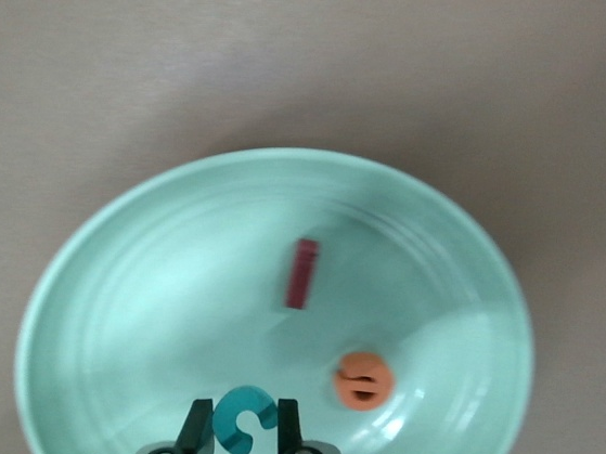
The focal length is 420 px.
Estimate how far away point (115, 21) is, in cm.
14.0
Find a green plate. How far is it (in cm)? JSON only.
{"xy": [137, 326], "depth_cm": 17.2}
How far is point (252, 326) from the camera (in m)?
0.175
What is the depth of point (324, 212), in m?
0.157
